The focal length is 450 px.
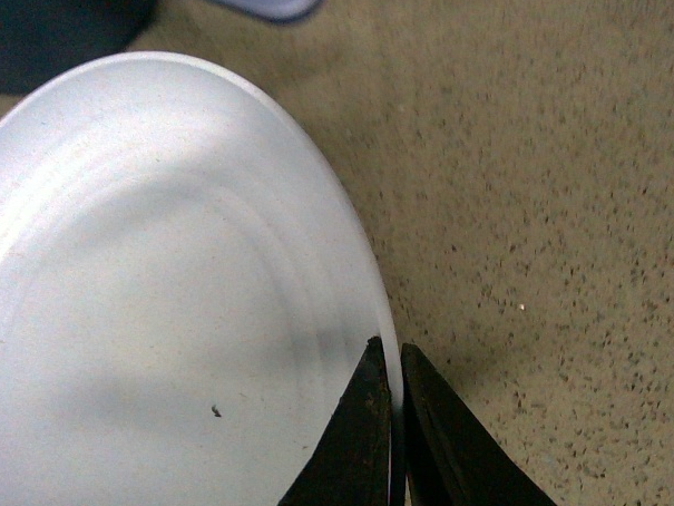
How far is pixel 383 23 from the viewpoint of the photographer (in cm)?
24.7

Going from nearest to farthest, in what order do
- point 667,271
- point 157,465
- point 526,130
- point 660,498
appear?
point 157,465, point 660,498, point 667,271, point 526,130

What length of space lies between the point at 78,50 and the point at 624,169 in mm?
294

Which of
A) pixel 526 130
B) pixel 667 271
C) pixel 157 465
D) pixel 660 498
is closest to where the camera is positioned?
pixel 157 465

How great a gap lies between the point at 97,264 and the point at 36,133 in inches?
2.09

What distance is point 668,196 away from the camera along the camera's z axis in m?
0.19

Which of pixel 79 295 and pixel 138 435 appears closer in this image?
pixel 138 435

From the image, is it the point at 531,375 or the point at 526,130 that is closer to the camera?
the point at 531,375

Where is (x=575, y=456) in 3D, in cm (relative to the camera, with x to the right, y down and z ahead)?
(8.8, 7.5, 16.0)

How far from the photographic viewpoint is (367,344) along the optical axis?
0.10 metres

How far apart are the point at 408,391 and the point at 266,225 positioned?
6.9 cm

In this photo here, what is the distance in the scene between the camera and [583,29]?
0.731ft

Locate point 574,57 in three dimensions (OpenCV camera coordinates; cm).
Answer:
(11.8, -9.7, 21.8)

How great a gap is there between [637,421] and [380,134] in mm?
163

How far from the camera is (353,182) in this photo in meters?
0.21

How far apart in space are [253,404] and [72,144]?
11.6 cm

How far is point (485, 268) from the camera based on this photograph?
0.622 feet

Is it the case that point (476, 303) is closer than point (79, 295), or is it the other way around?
point (79, 295)

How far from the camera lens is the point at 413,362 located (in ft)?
0.29

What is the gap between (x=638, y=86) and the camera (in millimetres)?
207

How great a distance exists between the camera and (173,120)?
14.6 cm

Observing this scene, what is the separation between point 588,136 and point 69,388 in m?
0.24

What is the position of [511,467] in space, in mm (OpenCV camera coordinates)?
(26, 32, 65)
